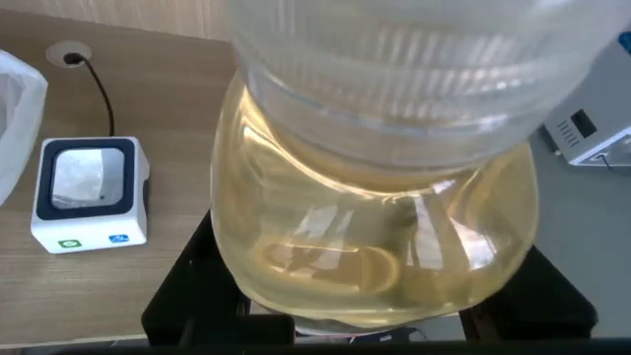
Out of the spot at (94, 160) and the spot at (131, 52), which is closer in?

The spot at (94, 160).

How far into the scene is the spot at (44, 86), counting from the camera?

13.6 in.

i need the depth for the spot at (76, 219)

11.0 in.

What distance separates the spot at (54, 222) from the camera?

10.9 in.

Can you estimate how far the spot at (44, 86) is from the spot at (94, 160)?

4.9 in.

